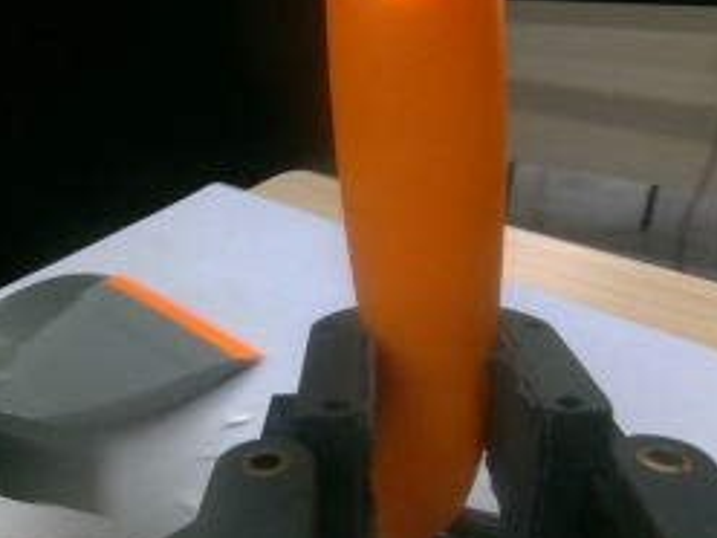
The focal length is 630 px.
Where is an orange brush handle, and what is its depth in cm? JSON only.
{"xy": [414, 36], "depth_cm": 7.7}
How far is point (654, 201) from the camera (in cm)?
181.4
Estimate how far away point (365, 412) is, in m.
0.077
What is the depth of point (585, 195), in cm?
193.9
